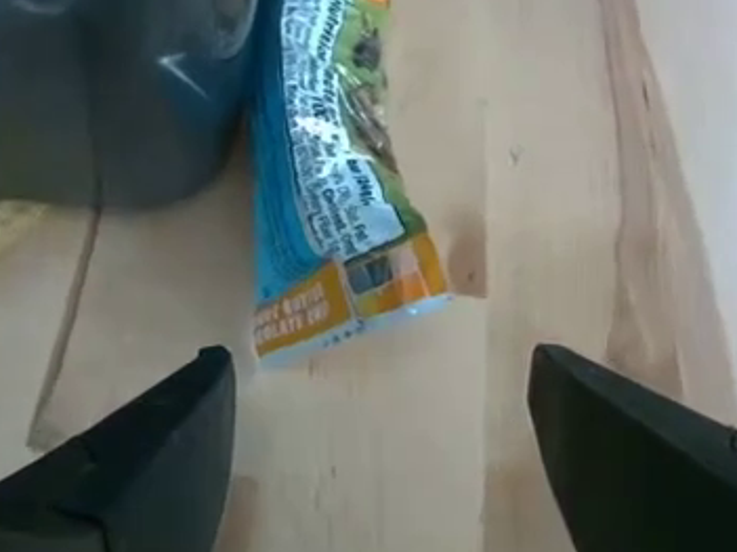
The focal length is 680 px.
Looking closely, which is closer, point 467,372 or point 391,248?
point 391,248

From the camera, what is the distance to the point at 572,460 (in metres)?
0.095

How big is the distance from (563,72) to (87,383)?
14.1 cm

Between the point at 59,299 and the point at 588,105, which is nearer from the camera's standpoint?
the point at 59,299

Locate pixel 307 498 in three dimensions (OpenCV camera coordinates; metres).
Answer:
(-0.012, 0.042, 0.129)

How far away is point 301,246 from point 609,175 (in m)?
0.086

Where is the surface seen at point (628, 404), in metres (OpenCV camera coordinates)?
(0.032, 0.016, 0.086)

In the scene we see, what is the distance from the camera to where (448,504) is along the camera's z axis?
13.3cm

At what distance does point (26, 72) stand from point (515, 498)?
4.69 inches

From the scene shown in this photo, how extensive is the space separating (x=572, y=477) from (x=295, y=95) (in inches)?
3.41

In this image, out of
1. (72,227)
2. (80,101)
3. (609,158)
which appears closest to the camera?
(80,101)

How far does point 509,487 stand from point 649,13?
0.143 meters

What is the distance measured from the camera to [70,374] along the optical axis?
0.427ft

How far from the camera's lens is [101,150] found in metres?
0.127

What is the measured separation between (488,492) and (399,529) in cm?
1.9

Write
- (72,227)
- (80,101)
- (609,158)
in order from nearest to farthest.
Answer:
1. (80,101)
2. (72,227)
3. (609,158)

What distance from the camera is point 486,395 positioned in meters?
0.143

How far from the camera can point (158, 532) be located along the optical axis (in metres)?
0.068

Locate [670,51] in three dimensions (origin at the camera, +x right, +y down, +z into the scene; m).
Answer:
(0.085, -0.063, 0.195)

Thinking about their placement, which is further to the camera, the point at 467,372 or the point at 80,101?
the point at 467,372

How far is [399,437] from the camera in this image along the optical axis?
136 mm

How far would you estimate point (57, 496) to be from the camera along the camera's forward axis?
6.0 cm

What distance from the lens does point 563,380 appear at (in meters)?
0.097
